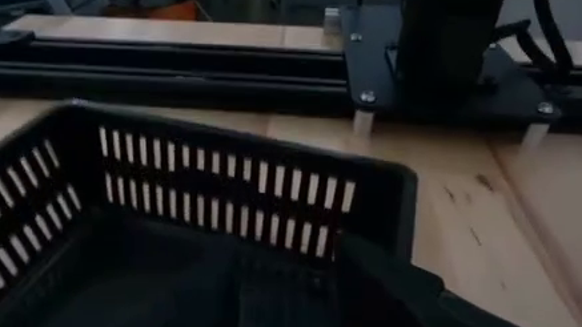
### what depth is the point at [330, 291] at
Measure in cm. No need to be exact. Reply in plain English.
The camera is separated from the point at [330, 291] by 18 cm.

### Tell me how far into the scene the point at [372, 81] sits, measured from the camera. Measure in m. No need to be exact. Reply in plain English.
The point at [372, 81] sits 0.29 m from the camera.

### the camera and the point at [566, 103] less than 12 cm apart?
No.

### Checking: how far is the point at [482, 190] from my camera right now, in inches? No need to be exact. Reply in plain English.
The camera sees the point at [482, 190] at a depth of 9 in.

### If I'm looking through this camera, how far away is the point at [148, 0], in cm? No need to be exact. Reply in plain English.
The estimated depth of the point at [148, 0] from the camera is 194 cm.

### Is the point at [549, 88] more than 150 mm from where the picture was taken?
Yes.

